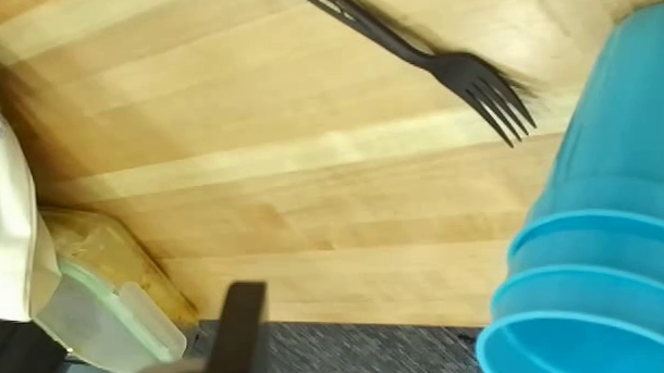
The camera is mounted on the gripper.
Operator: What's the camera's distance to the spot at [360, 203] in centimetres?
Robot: Depth: 49.6 cm.
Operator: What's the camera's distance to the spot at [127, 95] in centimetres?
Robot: Depth: 50.4 cm.
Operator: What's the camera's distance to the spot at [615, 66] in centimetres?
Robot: Depth: 28.2 cm.
